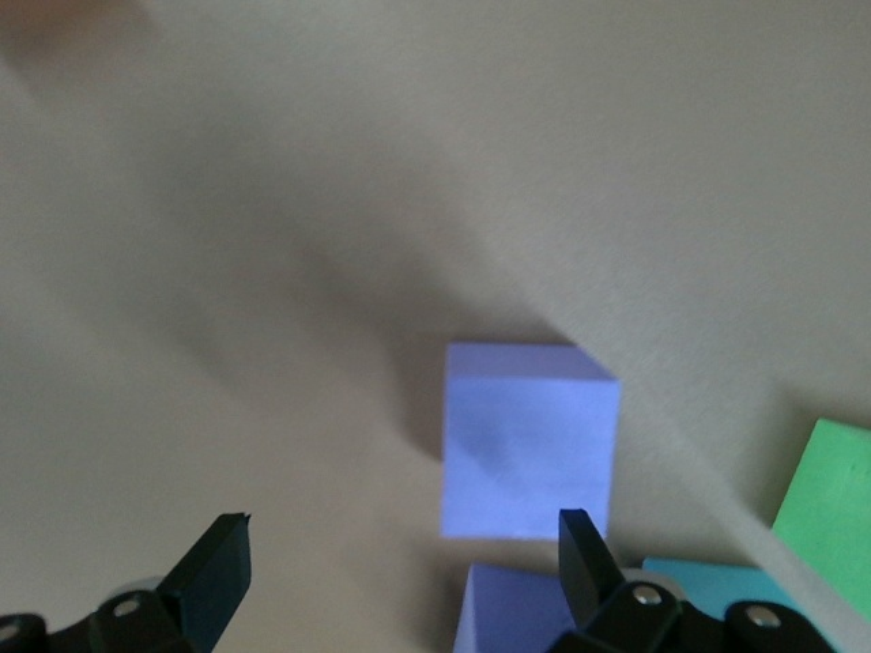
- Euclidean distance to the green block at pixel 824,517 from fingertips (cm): 18.4
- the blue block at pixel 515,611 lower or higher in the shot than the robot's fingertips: lower
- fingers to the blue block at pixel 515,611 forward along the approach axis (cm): 5.6
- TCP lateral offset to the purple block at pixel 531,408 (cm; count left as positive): -4.3
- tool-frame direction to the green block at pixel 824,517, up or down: down
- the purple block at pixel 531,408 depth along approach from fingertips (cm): 2.0
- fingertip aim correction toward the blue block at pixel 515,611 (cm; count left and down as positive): (-4.4, +7.1)
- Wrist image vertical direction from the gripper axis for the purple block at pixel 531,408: up
